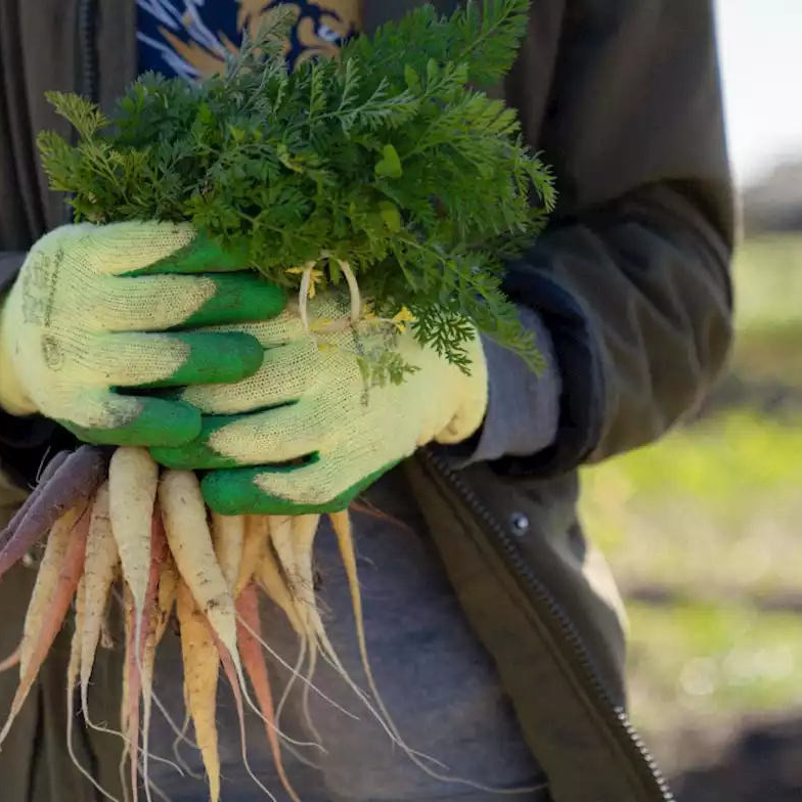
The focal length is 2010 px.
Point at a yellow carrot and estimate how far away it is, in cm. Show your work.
Location: (93, 593)
Edge pixels: (86, 722), (106, 486)
Span in the image = sqrt((106 - 86)^2 + (722 - 486)^2) = 237 px
Actual span: about 13.8 cm
Distance from the camera = focal length * actual span / span in the image = 2010 * 13.8 / 237 = 117.0 cm
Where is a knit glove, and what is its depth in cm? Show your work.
Location: (324, 417)
Edge pixels: (159, 461), (484, 367)
Span in the image = sqrt((484 - 159)^2 + (461 - 367)^2) = 338 px
Actual span: about 18.8 cm
Distance from the camera = focal length * actual span / span in the image = 2010 * 18.8 / 338 = 111.8 cm
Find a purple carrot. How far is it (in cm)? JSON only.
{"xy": [20, 513], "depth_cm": 115.0}
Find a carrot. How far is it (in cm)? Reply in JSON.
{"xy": [35, 527], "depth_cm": 113.5}
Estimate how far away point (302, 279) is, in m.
1.112
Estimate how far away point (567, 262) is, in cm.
127.1
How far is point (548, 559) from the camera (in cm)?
125.5
